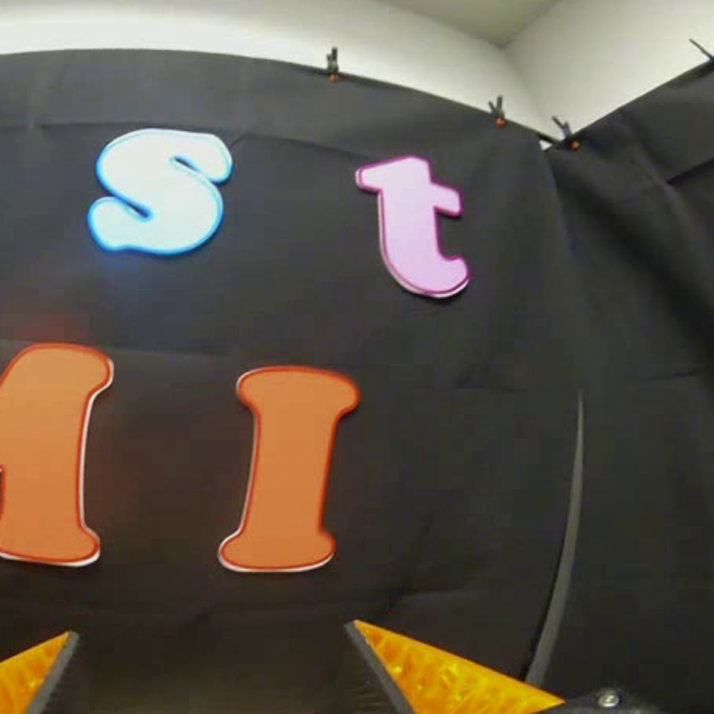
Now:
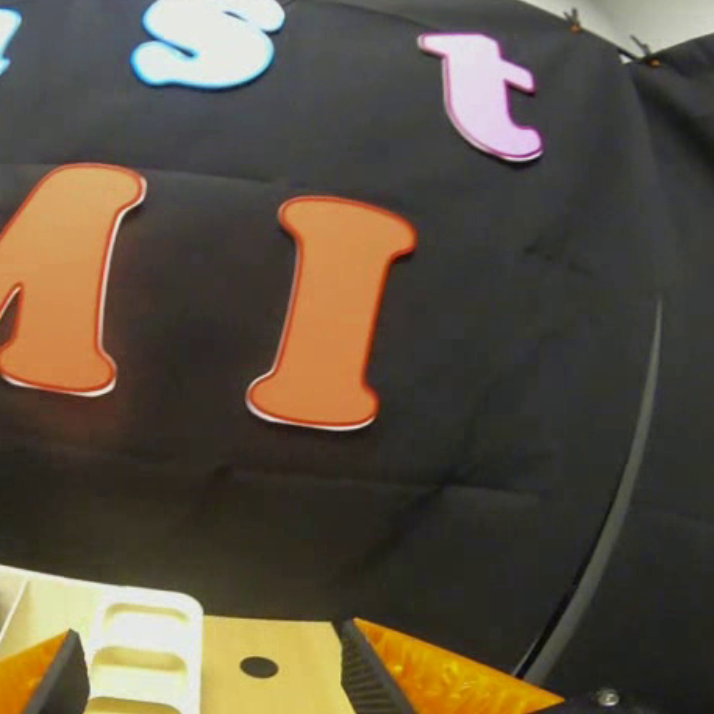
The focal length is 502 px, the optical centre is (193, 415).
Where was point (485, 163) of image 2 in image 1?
[417, 304]
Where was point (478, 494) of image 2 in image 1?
[432, 598]
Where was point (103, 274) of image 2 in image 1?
[80, 455]
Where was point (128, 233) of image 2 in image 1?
[100, 414]
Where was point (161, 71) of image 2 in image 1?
[118, 234]
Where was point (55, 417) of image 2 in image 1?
[44, 584]
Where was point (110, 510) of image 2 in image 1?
[103, 654]
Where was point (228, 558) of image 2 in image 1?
[218, 683]
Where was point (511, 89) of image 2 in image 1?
[440, 216]
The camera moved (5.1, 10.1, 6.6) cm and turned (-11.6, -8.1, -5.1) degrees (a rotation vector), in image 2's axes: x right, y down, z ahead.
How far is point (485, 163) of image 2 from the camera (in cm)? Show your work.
In image 1: (417, 304)
Lens distortion: too large to triangulate
Depth ≈ 48.6 cm
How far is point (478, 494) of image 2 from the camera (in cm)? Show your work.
In image 1: (432, 598)
Lens distortion: too large to triangulate
Depth ≈ 61.7 cm
